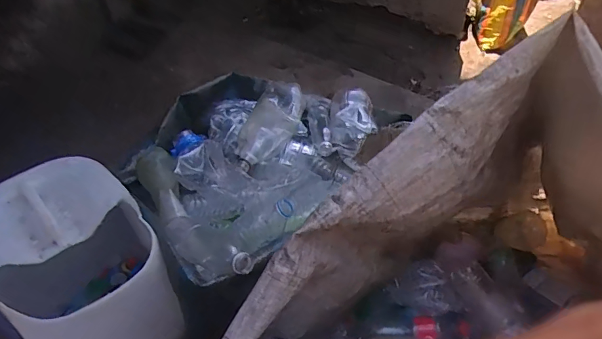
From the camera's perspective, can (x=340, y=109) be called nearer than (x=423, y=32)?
Yes

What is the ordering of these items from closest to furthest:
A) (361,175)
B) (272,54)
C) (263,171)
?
(361,175)
(263,171)
(272,54)

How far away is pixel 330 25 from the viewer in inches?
77.44

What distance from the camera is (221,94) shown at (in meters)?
1.083

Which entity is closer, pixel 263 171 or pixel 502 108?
pixel 502 108

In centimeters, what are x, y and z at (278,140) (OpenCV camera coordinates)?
(-5.0, -6.4, 96.7)

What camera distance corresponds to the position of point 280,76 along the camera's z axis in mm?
1529

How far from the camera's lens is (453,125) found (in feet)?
1.873

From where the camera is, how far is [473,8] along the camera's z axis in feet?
7.132

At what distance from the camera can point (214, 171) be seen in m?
0.822

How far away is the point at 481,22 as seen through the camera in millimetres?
2141

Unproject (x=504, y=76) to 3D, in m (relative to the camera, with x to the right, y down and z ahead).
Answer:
(0.260, -0.118, 0.553)

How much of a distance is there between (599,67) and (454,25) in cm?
171.5

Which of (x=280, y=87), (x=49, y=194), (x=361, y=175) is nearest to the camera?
(x=361, y=175)

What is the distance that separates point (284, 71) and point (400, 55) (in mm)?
813

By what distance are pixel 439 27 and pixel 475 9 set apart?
228 mm

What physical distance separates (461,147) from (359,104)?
1.541 feet

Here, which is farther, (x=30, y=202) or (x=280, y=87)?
(x=280, y=87)

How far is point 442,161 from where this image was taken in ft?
1.927

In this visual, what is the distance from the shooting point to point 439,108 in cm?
56.0

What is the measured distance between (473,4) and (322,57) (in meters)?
0.955

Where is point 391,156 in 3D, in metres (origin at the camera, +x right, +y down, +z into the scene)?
(0.117, -0.017, 0.560)

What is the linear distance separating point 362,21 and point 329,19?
0.189 m
